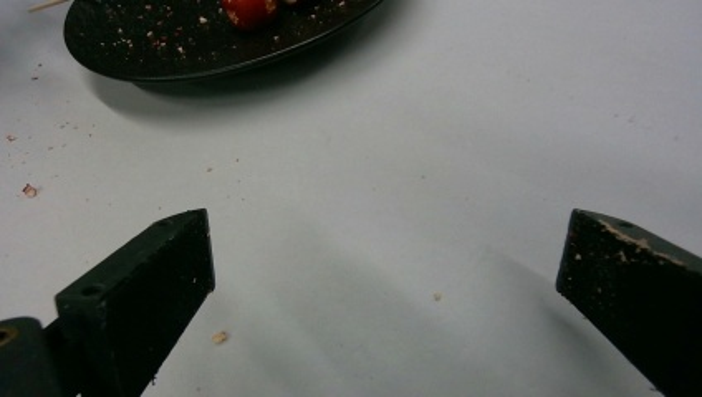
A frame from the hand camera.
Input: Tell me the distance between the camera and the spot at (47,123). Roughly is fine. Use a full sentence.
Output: The picture puts the spot at (47,123) at a depth of 19 cm.
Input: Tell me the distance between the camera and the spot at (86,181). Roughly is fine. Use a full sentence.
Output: The picture puts the spot at (86,181) at a depth of 16 cm.
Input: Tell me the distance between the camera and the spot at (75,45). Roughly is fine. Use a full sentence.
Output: The picture puts the spot at (75,45) at a depth of 19 cm.
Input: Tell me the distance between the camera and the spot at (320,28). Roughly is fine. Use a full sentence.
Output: The picture puts the spot at (320,28) at a depth of 16 cm.
